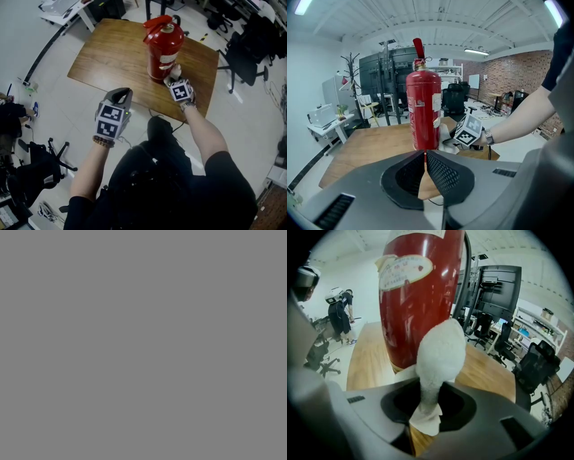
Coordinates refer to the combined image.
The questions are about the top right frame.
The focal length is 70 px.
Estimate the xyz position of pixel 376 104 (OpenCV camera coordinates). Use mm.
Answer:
(-1395, -272, 1664)

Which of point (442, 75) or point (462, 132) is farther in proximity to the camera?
point (442, 75)

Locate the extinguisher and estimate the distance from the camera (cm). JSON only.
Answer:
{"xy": [423, 109], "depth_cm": 23.6}

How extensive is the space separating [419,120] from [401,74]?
102.9cm

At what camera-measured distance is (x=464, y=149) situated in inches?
10.67

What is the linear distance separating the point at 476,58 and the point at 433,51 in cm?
227.4

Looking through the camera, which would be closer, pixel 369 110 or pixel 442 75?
pixel 369 110

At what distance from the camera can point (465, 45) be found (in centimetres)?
242.4

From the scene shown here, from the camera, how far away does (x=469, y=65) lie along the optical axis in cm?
384.1

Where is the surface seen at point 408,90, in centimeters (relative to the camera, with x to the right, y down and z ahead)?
(-7.3, -7.9, 23.5)

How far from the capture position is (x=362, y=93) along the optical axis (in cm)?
103.1

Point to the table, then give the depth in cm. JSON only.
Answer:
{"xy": [368, 144], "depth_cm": 40.8}

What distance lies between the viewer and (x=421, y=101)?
0.739ft

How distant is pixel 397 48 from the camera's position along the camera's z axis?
843 millimetres

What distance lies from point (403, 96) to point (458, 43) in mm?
3161

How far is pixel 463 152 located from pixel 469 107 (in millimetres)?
1235

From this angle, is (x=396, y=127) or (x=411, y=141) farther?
(x=396, y=127)

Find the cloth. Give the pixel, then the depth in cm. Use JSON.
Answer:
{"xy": [445, 137], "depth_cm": 35.2}

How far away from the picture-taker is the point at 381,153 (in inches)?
14.50

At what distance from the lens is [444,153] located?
0.317 feet
